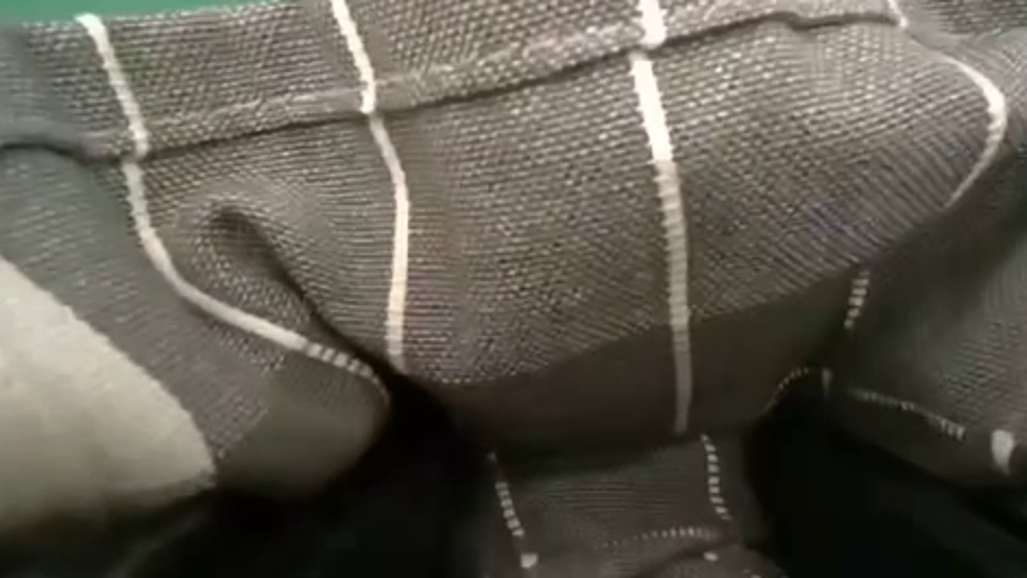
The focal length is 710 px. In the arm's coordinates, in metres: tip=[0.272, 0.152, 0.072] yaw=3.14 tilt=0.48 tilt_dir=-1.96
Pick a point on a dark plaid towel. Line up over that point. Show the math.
Dark plaid towel: pixel (661, 249)
Spot straight below the gripper: (602, 443)
Gap right in the picture ≈ -0.006 m, after correcting for the viewing angle (in raw pixels, the point is right of the landing spot)
Gap up in the picture ≈ 0.022 m
Picture right, in the arm's axes = (cos(yaw), sin(yaw)) = (cos(3.14), sin(3.14)) = (-1.000, 0.002)
Picture up, in the arm's axes = (-sin(yaw), cos(yaw)) = (-0.002, -1.000)
Move = gap right · picture right + gap up · picture up = -0.006 · (-1.000, 0.002) + 0.022 · (-0.002, -1.000) = (0.006, -0.022) m
New position = tip + move = (0.272, 0.152) + (0.006, -0.022) = (0.278, 0.130) m
Length of the move = √(0.006² + (-0.022)²) = 0.023 m
Lined up already (within 0.02 m)? 0.023 ≥ 0.02, so no
